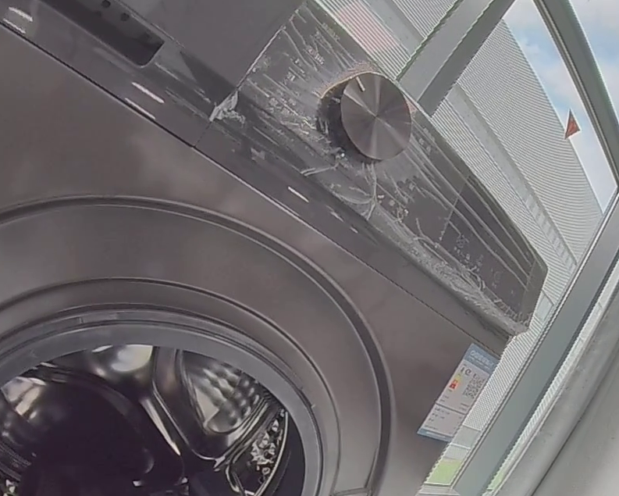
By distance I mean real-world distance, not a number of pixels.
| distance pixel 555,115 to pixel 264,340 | 66 inches. |
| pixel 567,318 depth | 70 inches. |
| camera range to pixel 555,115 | 58 inches. |
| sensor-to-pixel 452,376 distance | 15 inches. |
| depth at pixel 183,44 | 8 inches. |
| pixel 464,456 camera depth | 73 inches. |
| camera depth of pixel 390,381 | 14 inches. |
